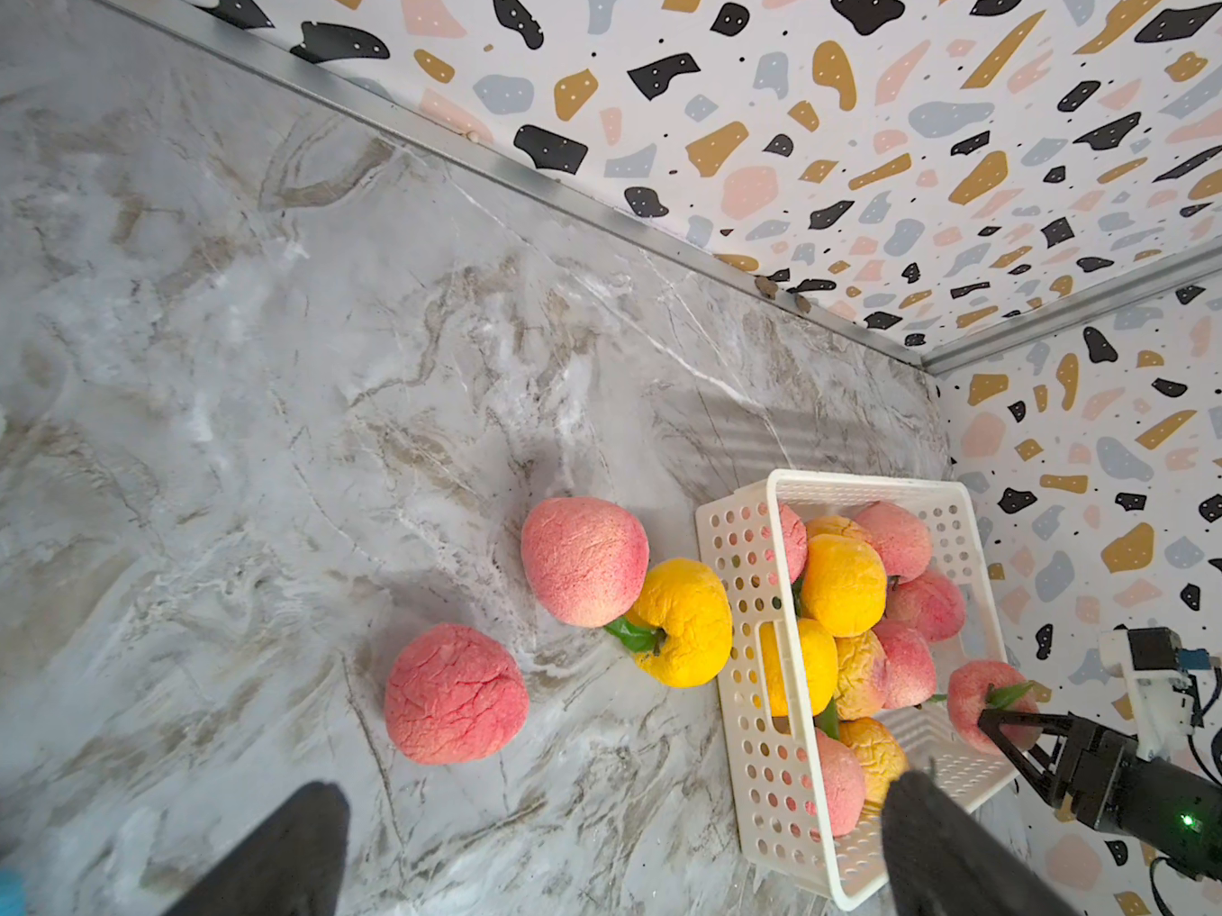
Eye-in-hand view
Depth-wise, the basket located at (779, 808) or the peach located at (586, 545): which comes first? peach
